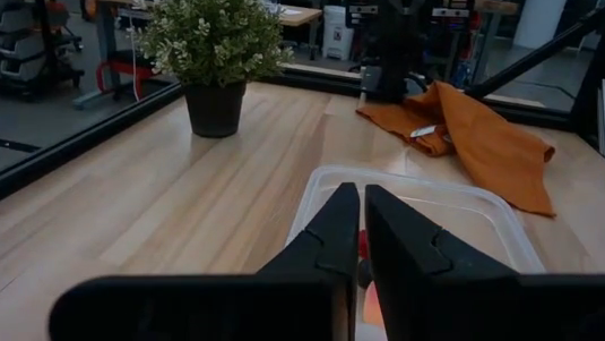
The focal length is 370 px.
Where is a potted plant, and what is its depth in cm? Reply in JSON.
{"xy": [208, 40], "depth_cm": 41.4}
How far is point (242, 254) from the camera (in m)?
0.322
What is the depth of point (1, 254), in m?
0.292
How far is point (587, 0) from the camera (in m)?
4.936
